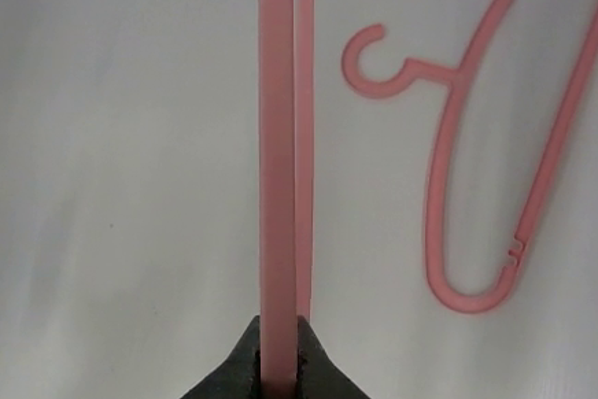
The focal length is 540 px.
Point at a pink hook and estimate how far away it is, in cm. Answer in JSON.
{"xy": [460, 78], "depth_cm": 51.7}
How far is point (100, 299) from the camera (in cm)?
56.8
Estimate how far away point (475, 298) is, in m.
0.481
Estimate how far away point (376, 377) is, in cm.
49.1
